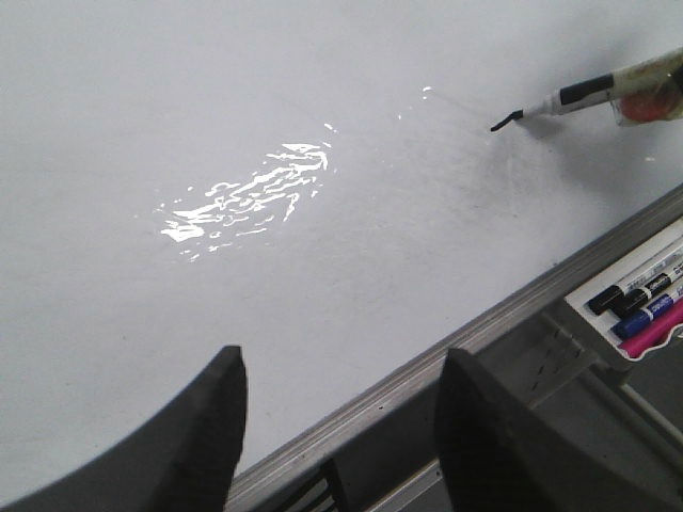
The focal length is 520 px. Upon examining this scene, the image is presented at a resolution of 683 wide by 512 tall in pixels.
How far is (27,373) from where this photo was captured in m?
0.230

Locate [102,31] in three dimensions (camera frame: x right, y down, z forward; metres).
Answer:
(-0.105, -0.089, 0.233)

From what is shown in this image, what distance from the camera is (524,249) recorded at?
0.332m

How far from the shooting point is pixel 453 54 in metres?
0.302

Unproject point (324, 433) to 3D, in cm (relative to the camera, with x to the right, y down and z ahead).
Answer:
(-0.9, 10.8, 28.7)

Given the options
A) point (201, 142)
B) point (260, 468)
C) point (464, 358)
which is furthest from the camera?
point (260, 468)

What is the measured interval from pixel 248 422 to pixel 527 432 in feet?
0.711

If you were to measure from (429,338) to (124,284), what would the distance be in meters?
0.171

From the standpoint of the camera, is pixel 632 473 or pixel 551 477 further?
pixel 632 473

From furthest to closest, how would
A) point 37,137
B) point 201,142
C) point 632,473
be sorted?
point 632,473 → point 201,142 → point 37,137

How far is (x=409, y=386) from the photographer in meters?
0.305

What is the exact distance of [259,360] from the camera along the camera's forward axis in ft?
0.891

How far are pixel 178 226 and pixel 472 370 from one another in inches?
7.31

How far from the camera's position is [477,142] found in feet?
1.029

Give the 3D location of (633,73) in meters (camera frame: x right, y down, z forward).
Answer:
(0.151, -0.084, 0.276)

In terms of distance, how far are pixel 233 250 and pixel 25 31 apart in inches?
5.04

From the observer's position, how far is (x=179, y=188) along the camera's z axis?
251 millimetres

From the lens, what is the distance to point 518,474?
0.071 m

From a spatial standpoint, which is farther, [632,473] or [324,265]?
[632,473]

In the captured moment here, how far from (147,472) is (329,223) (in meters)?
0.219

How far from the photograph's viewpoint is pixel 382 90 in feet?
0.944

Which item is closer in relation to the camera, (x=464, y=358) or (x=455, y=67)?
(x=464, y=358)

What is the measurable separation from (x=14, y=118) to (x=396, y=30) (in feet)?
0.621
